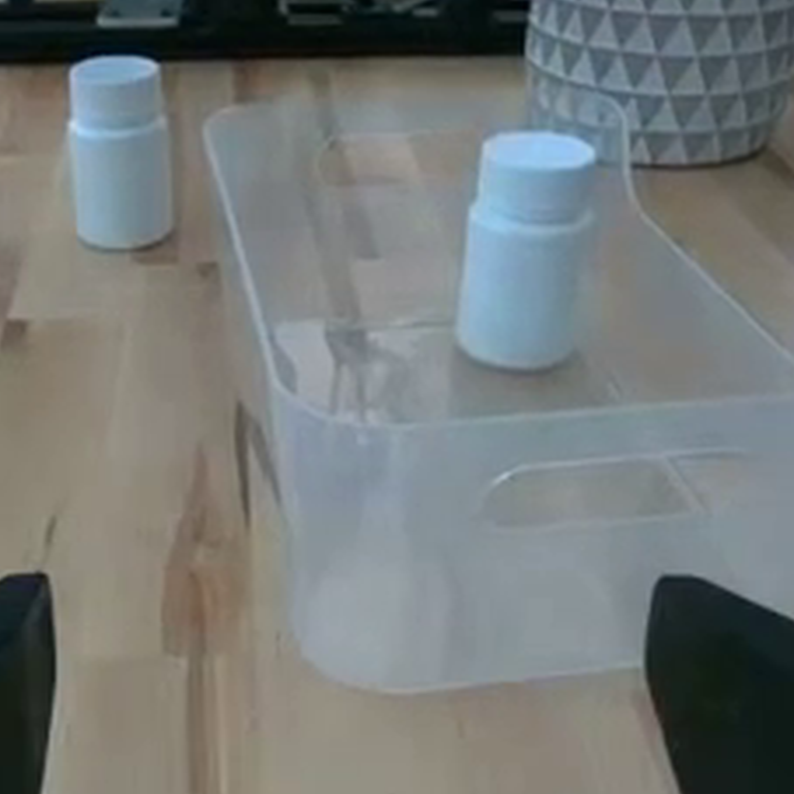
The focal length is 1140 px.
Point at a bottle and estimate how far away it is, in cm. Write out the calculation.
Pixel: (529, 243)
Endpoints: (511, 369), (545, 134)
Apparent size = sqrt((545 - 511)**2 + (369 - 134)**2) = 237 px
Physical size ~ 8.4 cm
Depth = focal length * physical size / apparent size = 1140 * 8.4 / 237 = 40.4 cm
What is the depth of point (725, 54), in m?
0.603
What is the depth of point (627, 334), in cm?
40.0
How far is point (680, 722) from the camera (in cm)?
9.9
